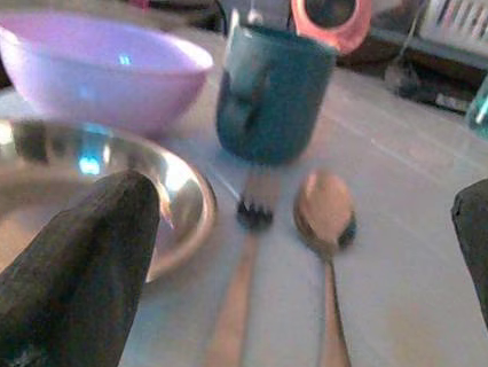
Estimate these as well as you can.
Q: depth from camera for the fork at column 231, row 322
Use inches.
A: Around 7.4 inches.
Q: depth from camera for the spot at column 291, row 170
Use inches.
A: Around 13.0 inches.
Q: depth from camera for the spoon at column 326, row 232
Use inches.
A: Around 10.1 inches.
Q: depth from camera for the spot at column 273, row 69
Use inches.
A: Around 11.3 inches.
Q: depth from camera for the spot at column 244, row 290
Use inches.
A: Around 8.2 inches.
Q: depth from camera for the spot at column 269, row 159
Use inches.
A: Around 12.6 inches.
